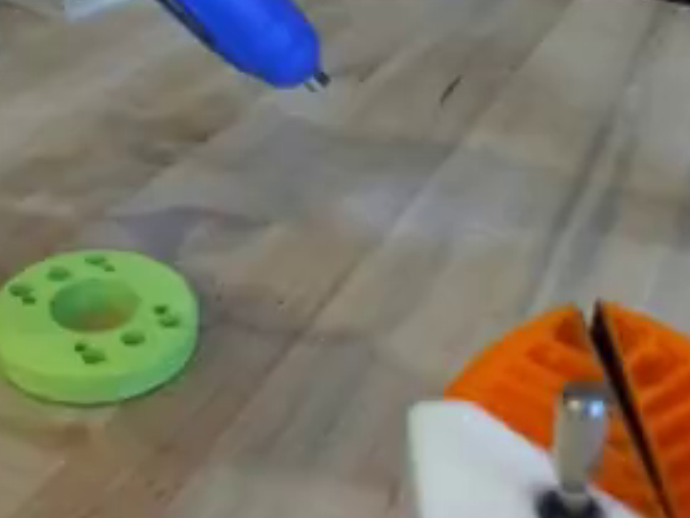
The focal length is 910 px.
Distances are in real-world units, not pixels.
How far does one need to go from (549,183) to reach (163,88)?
268 millimetres

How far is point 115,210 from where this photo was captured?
0.502 m

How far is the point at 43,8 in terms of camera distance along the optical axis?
0.708 meters

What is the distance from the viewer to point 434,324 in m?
0.448

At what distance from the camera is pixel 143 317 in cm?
40.1

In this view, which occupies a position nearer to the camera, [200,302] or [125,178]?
[200,302]

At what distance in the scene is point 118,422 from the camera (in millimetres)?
375

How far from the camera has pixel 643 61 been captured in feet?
2.501

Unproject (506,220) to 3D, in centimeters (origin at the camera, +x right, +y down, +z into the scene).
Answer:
(9.6, -2.3, 53.3)

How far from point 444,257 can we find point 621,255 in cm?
10.6

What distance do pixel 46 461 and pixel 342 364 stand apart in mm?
134

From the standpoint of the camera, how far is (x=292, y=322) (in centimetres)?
43.9

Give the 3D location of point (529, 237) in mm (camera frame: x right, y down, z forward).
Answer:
(107, -12, 520)

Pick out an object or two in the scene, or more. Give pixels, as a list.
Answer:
- screw [576,454]

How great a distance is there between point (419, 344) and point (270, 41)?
0.522 feet

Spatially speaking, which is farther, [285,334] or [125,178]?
[125,178]

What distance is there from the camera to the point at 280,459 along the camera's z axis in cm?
36.7

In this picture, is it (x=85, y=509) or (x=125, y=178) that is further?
(x=125, y=178)
